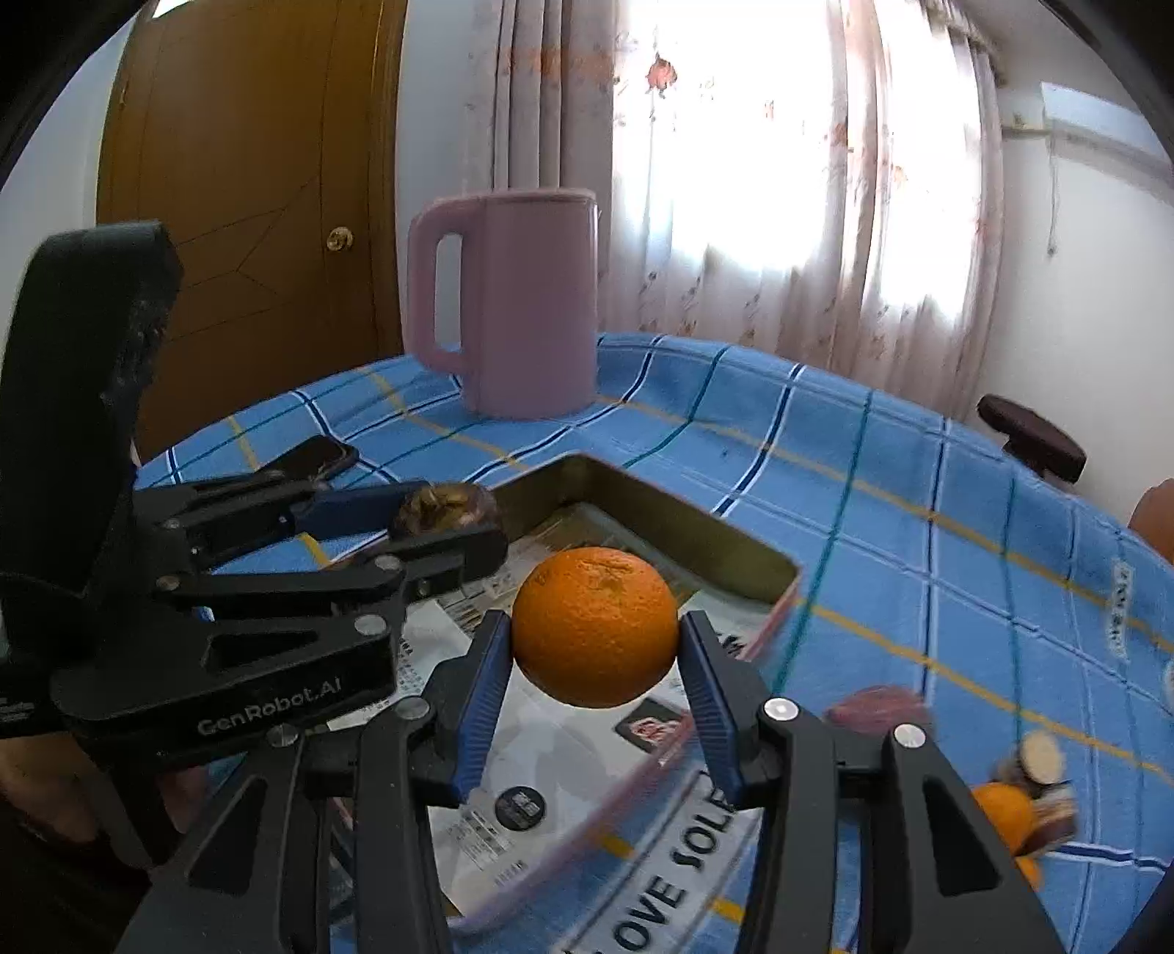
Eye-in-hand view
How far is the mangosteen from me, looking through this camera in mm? around 149 millimeters
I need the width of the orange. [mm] around 43 millimeters
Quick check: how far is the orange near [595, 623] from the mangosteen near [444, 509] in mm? around 73 millimeters
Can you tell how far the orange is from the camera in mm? around 104 millimeters
